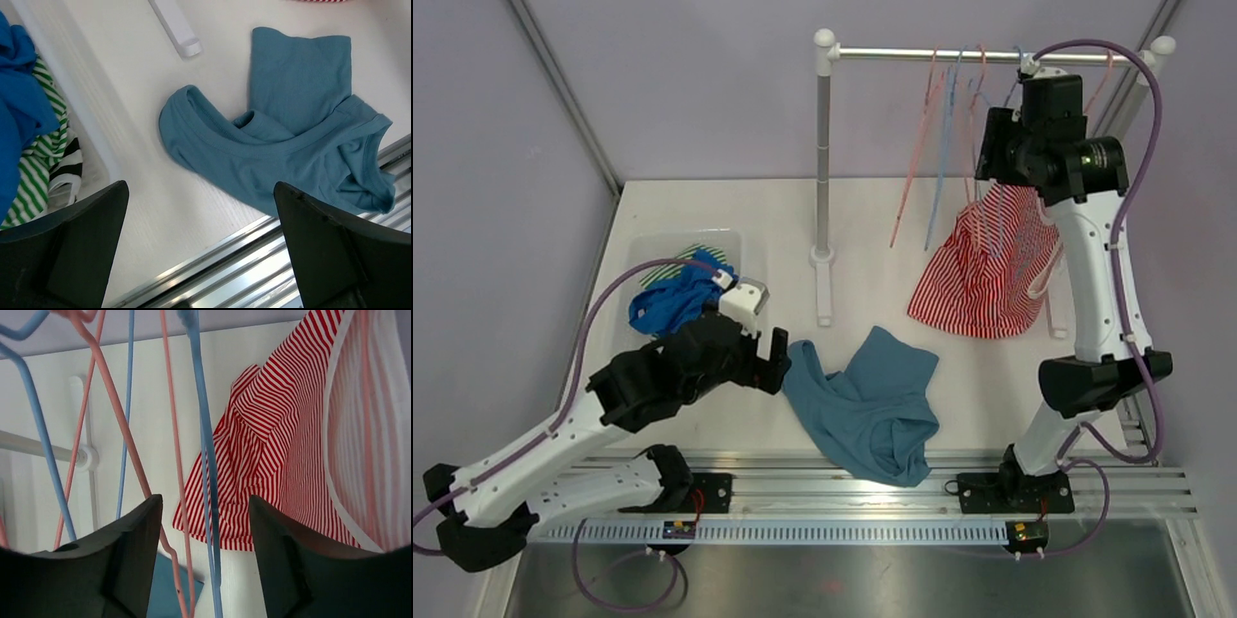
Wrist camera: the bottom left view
Operator: What's the z-distance of the spot at (388, 451) from the camera? Roughly is fine. Write numbers in words.
Robot: Seven inches.
Operator: Is it the case that the spot at (286, 505) lies farther from the camera than the spot at (241, 427)? Write 1 for yes and 0 for no.
Robot: 0
Operator: From where the camera stands, is the spot at (291, 595) or the spot at (185, 417) closer?
Robot: The spot at (291, 595).
